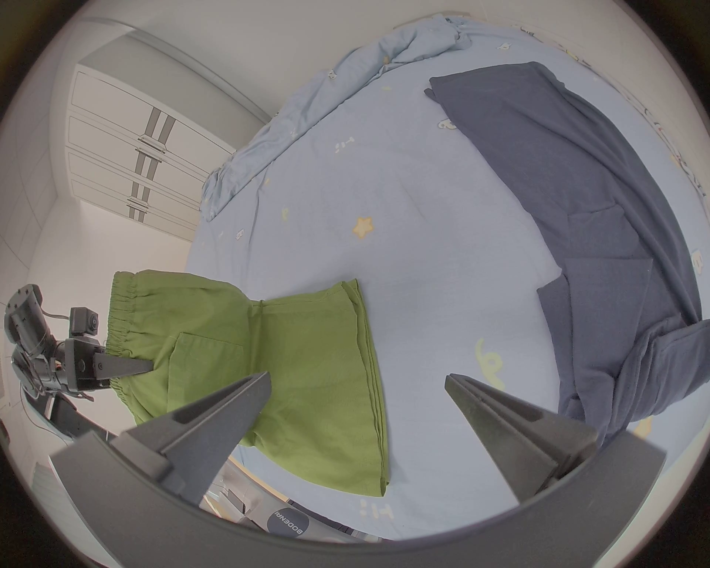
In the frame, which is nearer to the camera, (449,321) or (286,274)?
(449,321)

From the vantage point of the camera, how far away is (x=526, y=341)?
13.7 cm

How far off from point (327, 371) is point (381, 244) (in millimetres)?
179

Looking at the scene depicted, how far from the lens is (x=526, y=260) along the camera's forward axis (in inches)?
6.04

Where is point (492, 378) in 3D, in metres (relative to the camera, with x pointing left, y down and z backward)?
(-0.131, 0.090, -0.146)

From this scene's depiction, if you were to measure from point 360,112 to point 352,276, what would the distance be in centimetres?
43.5

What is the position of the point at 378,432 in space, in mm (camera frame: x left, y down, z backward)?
(-28, 168, -183)

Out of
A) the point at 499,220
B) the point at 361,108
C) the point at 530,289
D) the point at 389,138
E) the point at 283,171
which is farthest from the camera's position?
the point at 283,171

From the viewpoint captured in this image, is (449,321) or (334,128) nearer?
(449,321)

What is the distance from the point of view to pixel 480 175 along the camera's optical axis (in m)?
0.20

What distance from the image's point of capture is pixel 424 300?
20.4cm

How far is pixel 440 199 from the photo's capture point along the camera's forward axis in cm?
22.2

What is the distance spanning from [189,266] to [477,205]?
1.33 metres

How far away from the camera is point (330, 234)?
1.013ft

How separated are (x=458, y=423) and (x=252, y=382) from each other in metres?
0.19

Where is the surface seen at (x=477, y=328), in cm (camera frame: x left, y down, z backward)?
(-12.2, 4.3, -16.7)

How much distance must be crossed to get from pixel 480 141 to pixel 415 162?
102mm

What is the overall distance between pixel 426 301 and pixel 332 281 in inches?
5.39

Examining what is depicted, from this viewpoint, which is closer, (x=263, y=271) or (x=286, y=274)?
(x=286, y=274)

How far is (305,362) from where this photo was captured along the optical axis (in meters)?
0.24

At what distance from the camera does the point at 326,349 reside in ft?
0.79

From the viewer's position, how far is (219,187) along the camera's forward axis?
79.9cm

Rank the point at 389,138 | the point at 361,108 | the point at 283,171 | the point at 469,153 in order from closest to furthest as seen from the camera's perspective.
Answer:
1. the point at 469,153
2. the point at 389,138
3. the point at 361,108
4. the point at 283,171
